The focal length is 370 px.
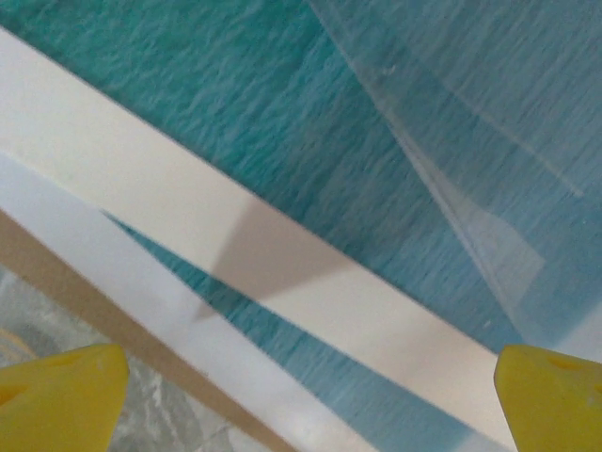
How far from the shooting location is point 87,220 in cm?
9.8

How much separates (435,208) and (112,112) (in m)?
0.095

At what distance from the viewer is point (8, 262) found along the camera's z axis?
0.315 feet

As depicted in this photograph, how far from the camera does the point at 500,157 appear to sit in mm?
114

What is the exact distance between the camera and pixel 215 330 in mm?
108

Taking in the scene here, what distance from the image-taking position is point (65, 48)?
9.1cm

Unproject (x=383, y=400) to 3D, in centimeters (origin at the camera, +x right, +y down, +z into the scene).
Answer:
(2.6, 5.7, 12.1)

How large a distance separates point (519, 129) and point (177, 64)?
0.335ft

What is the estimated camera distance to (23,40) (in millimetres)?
89

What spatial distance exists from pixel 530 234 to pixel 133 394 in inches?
5.25

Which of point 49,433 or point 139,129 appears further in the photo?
point 139,129

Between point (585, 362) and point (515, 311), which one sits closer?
point (585, 362)

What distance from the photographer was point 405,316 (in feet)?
0.385

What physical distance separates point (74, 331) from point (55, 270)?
0.018m

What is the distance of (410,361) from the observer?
12.0 centimetres

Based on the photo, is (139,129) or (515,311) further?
(515,311)

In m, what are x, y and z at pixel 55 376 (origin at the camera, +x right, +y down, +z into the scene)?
(-0.050, 0.030, 0.072)
